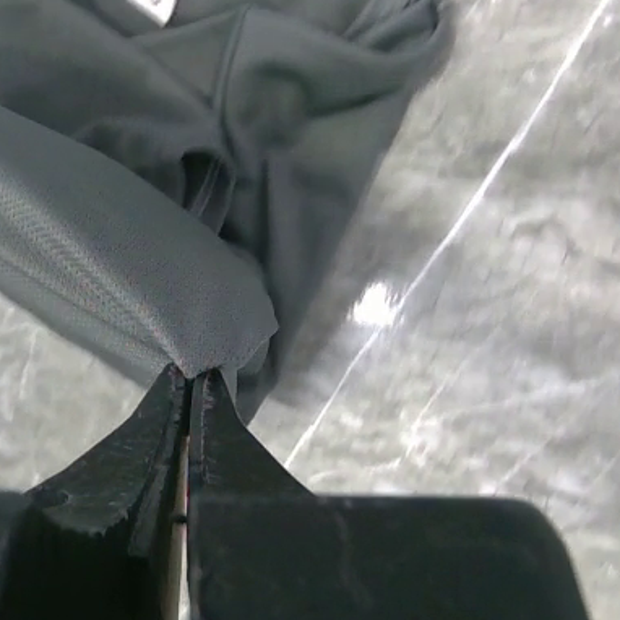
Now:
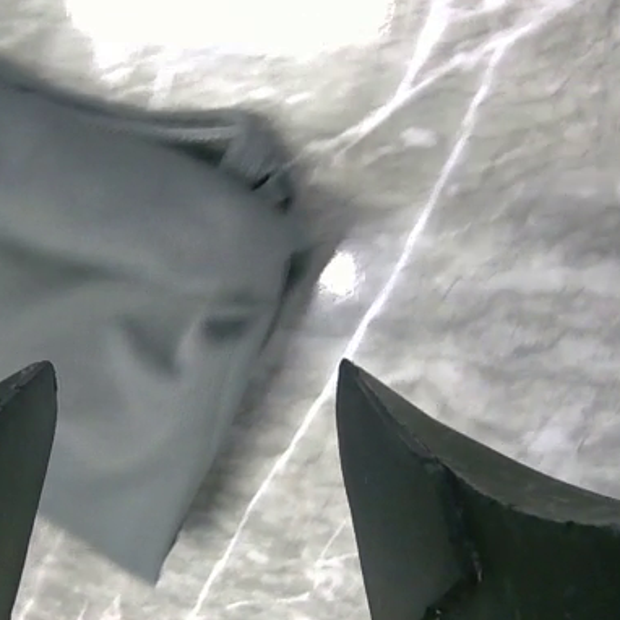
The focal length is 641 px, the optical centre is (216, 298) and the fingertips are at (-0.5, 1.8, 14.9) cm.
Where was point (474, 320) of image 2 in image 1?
[614, 153]
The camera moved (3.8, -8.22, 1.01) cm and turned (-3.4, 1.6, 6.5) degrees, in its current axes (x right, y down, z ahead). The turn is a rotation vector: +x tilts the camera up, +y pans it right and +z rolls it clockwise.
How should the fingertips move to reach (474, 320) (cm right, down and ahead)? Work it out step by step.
Match in image 1: (614, 153)
Lens distortion: small
Without the rotation = (614, 153) rotated by (3.4, -1.6, -6.5) degrees = (575, 72)
Shift in y = 72 − 320 = -248 px
Pixels from centre = 72 − 298 = -226 px
Depth = (focal length × move down − pixels from centre × move ahead) ÷ shift = (641 × (-8.22) − (-226) × 1.01) ÷ (-248) = (-5269.02 − (-228.26)) ÷ (-248) = -5040.76 ÷ (-248) = 20.3 cm
Right of the camera = (x − centre x) × depth ÷ focal length = (474 − 216) × 20.3 ÷ 641 = 8.2 cm
Down from the camera = (y − centre y) × depth ÷ focal length = (320 − 298) × 20.3 ÷ 641 = 0.7 cm
Offset = (right, down, depth) − fingertips = (8.2, 0.7, 20.3) − (-0.5, 1.8, 14.9) = (8.7, -1.1, 5.4) cm
Is that point where the fingertips would close? no
